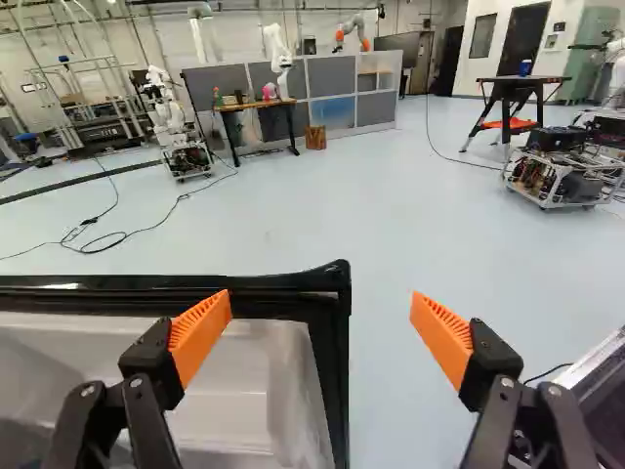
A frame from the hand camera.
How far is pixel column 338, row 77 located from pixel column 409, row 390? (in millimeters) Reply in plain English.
The actual distance between pixel column 338, row 77 and pixel column 409, row 390 is close to 4126 millimeters.
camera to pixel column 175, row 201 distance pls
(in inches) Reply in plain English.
Pixel column 175, row 201 sits 93.1 inches from the camera.
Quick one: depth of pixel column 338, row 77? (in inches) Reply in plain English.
In this image, the depth of pixel column 338, row 77 is roughly 139.9 inches.
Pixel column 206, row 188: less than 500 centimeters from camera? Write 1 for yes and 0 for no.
1
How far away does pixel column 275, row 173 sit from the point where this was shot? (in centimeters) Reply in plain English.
Pixel column 275, row 173 sits 286.8 centimeters from the camera.
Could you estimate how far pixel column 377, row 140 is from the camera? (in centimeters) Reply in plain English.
In camera coordinates, pixel column 377, row 140 has a depth of 384.3 centimeters.
